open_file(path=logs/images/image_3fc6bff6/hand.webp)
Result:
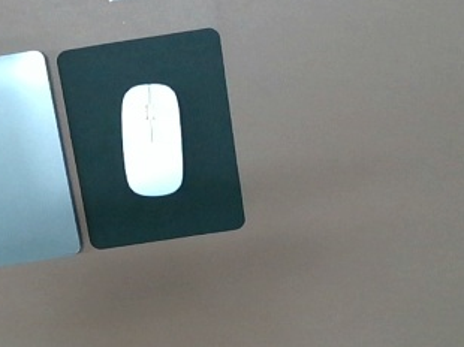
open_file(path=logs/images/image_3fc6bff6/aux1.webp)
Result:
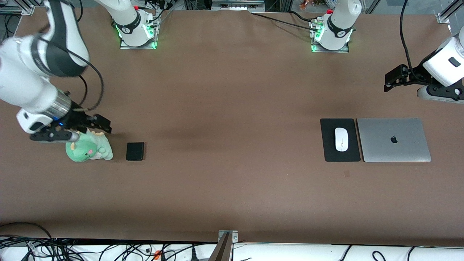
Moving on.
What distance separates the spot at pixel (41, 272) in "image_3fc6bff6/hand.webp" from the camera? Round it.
Approx. 60 centimetres

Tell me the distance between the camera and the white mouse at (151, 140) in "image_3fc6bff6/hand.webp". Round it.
Approx. 57 centimetres

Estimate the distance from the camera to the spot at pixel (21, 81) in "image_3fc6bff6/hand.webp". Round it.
Approx. 55 centimetres

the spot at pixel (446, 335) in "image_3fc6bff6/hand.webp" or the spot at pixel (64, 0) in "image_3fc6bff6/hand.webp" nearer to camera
The spot at pixel (64, 0) in "image_3fc6bff6/hand.webp"

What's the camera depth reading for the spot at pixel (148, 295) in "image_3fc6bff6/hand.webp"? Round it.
Approx. 62 centimetres

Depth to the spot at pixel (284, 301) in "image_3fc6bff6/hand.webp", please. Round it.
Approx. 63 centimetres

